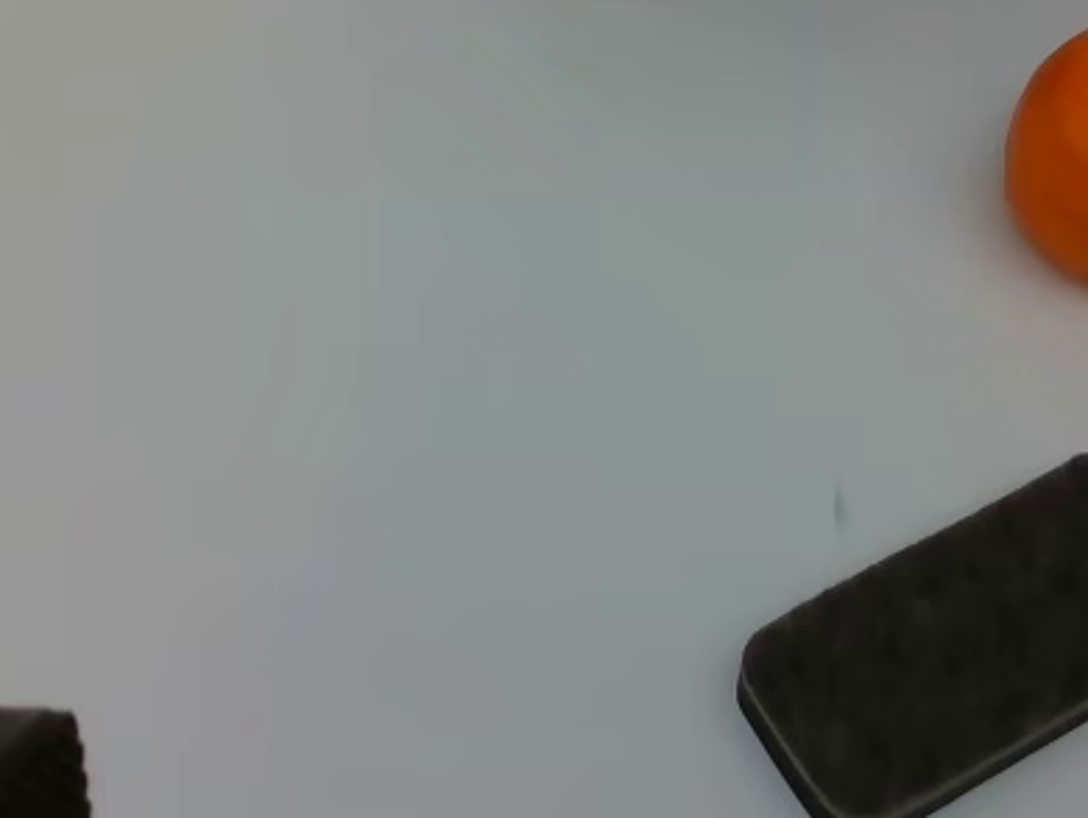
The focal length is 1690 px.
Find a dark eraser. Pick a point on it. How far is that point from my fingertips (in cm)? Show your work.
Where the fingertips would meet: pixel (658, 757), depth: about 12.4 cm
Dark eraser: pixel (1008, 626), depth: about 38.1 cm
Forward = object depth - fingertip depth = 38.1 - 12.4 = 25.7 cm
Right of the fingertips: about 8.6 cm
Down from the fingertips: about 3.3 cm
Distance = sqrt(forward^2 + right^2 + down^2) = sqrt(25.7^2 + 8.6^2 + 3.3^2) = 27.3 cm
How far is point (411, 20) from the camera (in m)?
0.508
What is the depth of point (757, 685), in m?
0.373
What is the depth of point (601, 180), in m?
0.475
